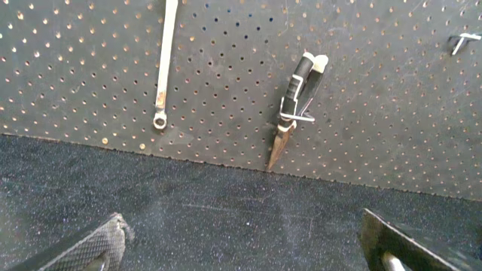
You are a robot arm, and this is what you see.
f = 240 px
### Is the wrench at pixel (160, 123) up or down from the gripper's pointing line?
Down.

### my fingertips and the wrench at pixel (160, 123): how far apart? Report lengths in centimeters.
27.7 centimeters.

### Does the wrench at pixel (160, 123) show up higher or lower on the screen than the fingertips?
Higher.

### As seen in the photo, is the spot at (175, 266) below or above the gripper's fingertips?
Below.

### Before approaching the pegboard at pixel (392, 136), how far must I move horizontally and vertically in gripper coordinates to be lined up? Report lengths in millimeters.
216 millimeters right / 87 millimeters down.

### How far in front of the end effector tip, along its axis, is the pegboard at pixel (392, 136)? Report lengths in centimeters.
26.5 centimeters.

